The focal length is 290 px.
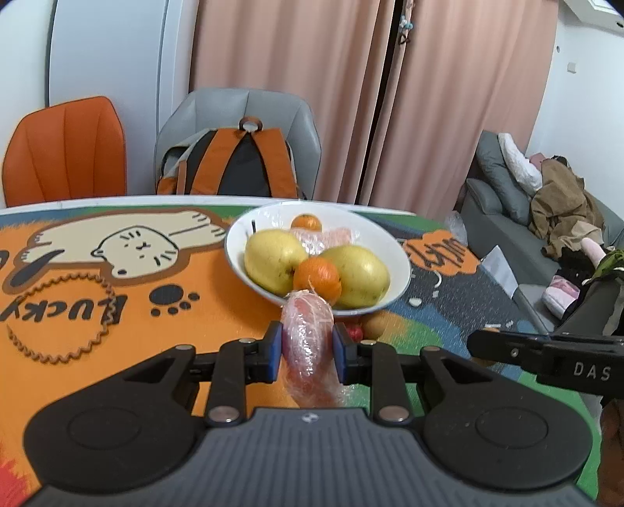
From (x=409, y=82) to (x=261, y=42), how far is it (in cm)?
80.2

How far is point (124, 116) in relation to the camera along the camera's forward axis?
769 mm

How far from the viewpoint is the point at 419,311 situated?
1.018 feet

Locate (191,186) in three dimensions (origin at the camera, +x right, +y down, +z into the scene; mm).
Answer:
(-269, -169, 618)

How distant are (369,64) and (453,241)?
123.1cm

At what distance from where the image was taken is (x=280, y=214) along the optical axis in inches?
14.65

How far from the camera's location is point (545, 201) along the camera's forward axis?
141.8 centimetres

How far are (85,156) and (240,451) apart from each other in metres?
1.038

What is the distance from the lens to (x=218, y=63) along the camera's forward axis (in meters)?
1.108

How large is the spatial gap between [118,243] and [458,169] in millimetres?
2010

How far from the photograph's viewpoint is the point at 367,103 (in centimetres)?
135.0

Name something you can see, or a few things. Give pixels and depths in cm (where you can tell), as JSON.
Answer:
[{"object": "sofa", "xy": [507, 203], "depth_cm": 159.8}, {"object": "orange backpack", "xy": [238, 164], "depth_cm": 66.1}, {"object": "white bowl", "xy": [242, 234]}, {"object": "orange chair", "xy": [66, 152]}, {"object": "plastic-wrapped reddish fruit", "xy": [308, 339], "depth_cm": 13.4}]

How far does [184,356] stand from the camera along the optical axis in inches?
3.51

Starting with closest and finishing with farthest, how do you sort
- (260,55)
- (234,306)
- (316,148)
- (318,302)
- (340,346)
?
(340,346)
(318,302)
(234,306)
(316,148)
(260,55)

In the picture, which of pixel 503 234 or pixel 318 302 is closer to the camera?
pixel 318 302

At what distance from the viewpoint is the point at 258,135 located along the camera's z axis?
696 millimetres

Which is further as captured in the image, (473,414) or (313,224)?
(313,224)

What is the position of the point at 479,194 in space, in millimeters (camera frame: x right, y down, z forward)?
(1172, -450, 1701)
